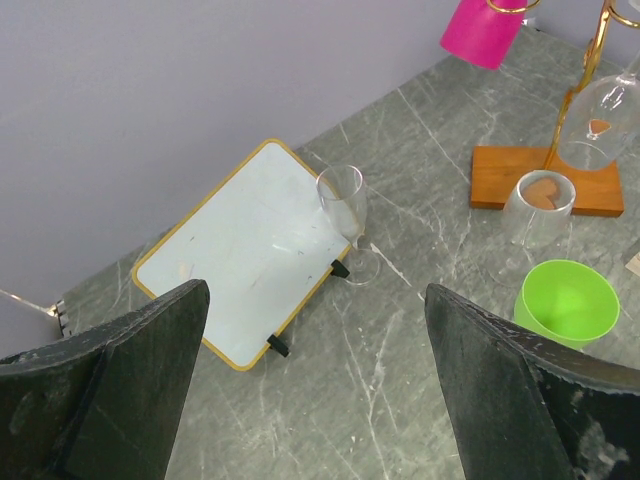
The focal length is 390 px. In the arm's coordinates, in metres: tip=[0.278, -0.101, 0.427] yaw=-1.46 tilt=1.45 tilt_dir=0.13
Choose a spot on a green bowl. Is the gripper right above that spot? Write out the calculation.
Green bowl: at (567, 304)
Going straight down, the gripper lands at: (389, 434)
Error right in the picture ≈ 0.212 m
Error up in the picture ≈ 0.113 m
Picture right, in the arm's axes = (cos(yaw), sin(yaw)) = (cos(-1.46), sin(-1.46)) = (0.111, -0.994)
Picture up, in the arm's axes = (-sin(yaw), cos(yaw)) = (0.994, 0.111)
Move = error right × picture right + error up × picture up = 0.212 × (0.111, -0.994) + 0.113 × (0.994, 0.111) = (0.136, -0.198) m
Goal = tip + move = (0.278, -0.101) + (0.136, -0.198) = (0.414, -0.299) m
Distance to move = √(0.136² + (-0.198)²) = 0.240 m
Lined up (within 0.02 m)? 0.240 ≥ 0.02, so no
